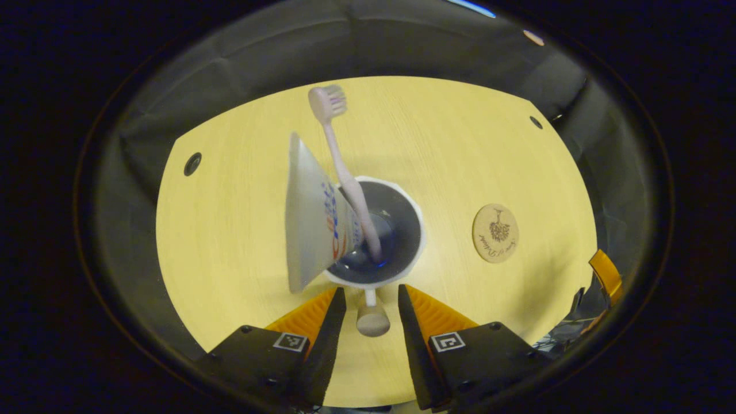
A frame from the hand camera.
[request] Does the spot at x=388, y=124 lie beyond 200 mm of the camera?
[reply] Yep
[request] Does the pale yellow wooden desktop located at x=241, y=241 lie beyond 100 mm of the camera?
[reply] Yep
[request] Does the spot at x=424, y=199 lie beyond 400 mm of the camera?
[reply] Nope
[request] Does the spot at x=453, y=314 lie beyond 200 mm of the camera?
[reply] Nope
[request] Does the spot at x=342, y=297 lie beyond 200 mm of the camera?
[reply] Nope
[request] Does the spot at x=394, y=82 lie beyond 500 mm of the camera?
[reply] Nope
